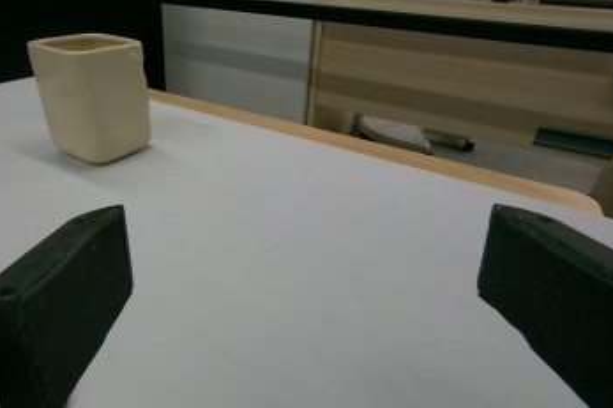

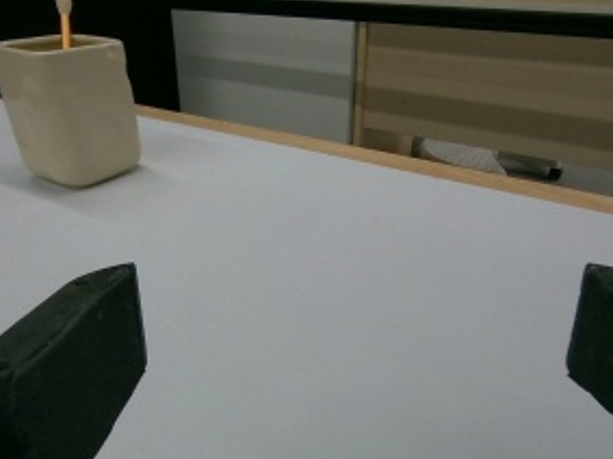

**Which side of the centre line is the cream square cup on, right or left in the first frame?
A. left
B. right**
A

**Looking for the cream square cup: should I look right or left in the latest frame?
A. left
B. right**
A

